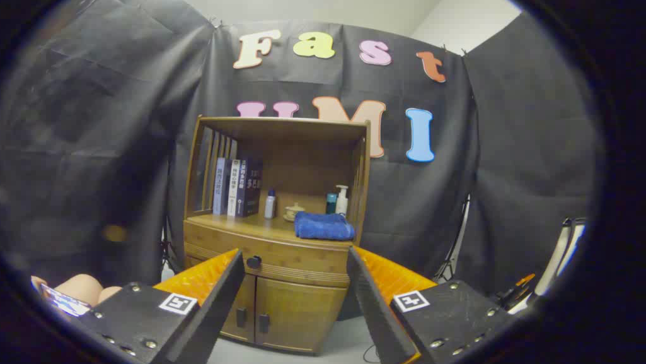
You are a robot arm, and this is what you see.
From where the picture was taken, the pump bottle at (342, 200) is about 31 in away.
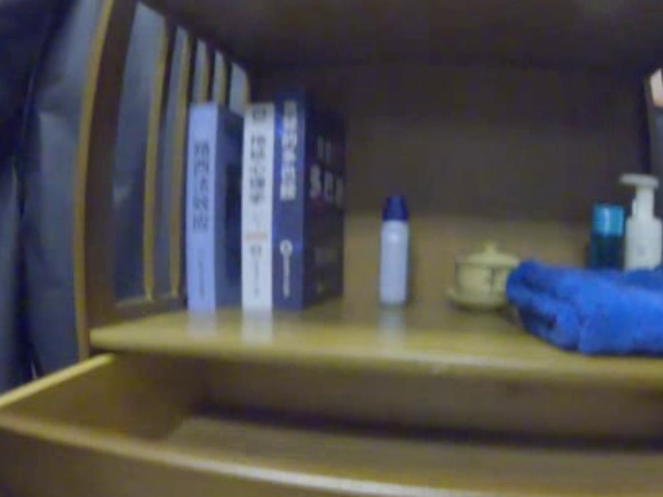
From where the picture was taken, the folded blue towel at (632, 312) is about 13 in away.
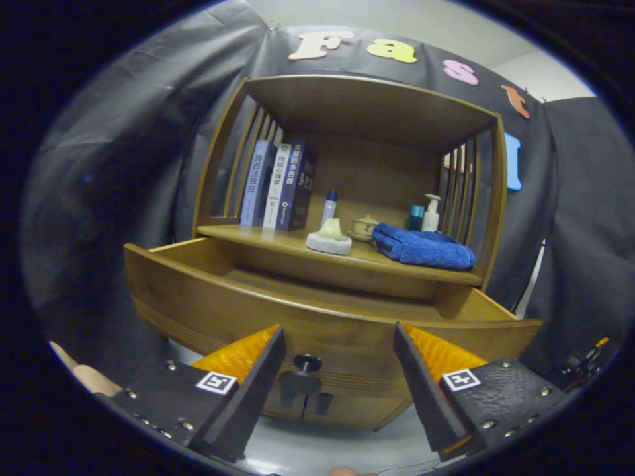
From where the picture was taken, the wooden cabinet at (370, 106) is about 16 in away.
